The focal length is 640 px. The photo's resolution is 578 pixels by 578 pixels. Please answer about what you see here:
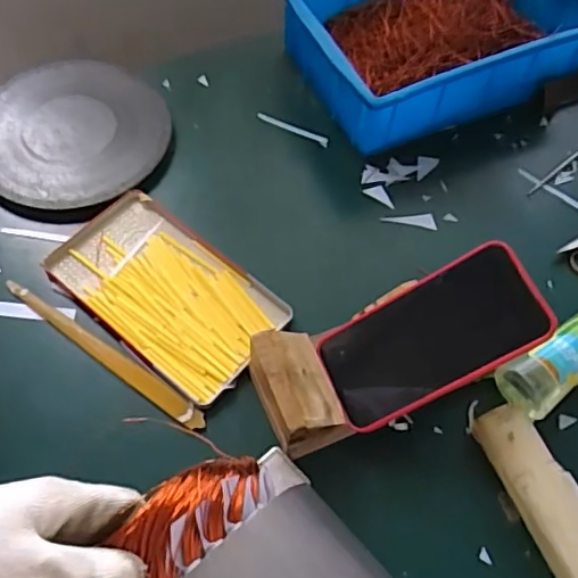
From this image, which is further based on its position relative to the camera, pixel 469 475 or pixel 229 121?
pixel 229 121

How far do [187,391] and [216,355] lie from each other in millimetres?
41

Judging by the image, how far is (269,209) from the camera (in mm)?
629

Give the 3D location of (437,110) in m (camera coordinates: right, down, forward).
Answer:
(0.144, -0.174, 0.631)

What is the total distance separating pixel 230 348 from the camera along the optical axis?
53.8cm

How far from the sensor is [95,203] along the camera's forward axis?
0.586m

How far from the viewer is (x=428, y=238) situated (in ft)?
2.003

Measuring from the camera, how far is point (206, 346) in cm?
53.6

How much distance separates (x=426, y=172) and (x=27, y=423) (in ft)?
1.419

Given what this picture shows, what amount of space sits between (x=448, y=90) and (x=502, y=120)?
0.110m

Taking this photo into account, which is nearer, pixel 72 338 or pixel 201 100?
pixel 72 338

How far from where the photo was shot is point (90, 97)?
2.092 feet

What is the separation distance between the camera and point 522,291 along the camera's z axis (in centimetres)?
45.5

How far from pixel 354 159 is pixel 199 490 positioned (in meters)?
0.412

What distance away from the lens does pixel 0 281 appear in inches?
21.58

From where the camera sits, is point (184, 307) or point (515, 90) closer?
point (184, 307)

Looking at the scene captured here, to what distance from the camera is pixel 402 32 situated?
0.660 metres

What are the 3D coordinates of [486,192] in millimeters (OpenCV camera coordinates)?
(193, -95, 639)

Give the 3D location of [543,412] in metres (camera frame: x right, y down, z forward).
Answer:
(0.198, 0.096, 0.514)

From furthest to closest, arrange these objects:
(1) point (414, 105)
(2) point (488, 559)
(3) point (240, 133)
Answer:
1. (3) point (240, 133)
2. (1) point (414, 105)
3. (2) point (488, 559)

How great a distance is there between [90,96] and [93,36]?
0.388 meters

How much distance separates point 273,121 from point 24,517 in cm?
47.6

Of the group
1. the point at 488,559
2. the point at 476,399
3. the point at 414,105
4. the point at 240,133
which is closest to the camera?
the point at 488,559
